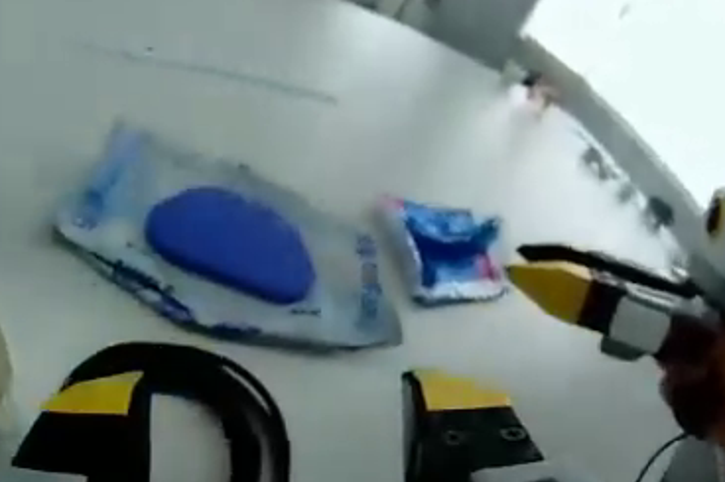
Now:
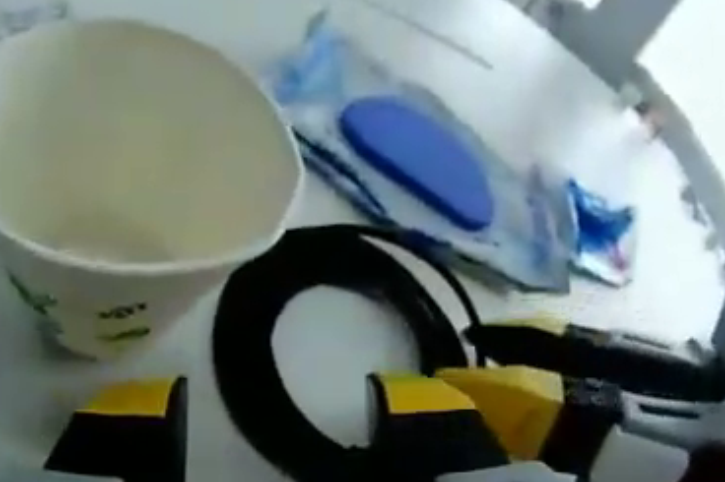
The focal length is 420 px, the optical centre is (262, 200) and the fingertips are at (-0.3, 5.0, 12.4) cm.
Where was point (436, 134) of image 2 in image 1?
[246, 211]
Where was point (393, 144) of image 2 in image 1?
[195, 239]
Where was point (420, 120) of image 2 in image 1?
[229, 202]
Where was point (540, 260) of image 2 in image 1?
[367, 316]
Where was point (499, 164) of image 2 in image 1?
[325, 219]
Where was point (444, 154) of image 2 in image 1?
[253, 231]
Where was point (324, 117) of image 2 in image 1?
[125, 230]
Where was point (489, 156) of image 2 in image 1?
[312, 214]
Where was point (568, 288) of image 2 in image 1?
[401, 337]
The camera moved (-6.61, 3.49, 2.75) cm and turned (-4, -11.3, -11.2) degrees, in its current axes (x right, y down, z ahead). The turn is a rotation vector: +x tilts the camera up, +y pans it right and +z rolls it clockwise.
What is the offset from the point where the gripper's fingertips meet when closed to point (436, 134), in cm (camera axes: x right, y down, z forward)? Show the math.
In image 1: (246, 211)
Lens distortion: too large to triangulate
Depth ≈ 24.9 cm
Right of the camera ≈ 11.0 cm
Down from the camera ≈ -4.2 cm
From the fingertips = (right, down, depth) - fingertips = (11.0, -4.2, 24.9) - (-0.3, 5.0, 12.4) = (11.3, -9.2, 12.5) cm
Between the fingers? no
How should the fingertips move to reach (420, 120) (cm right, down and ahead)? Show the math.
In image 1: (229, 202)
Lens distortion: too large to triangulate
Depth ≈ 25.1 cm
Right of the camera ≈ 10.1 cm
Down from the camera ≈ -5.1 cm
From the fingertips = (right, down, depth) - fingertips = (10.1, -5.1, 25.1) - (-0.3, 5.0, 12.4) = (10.4, -10.1, 12.7) cm
Between the fingers? no
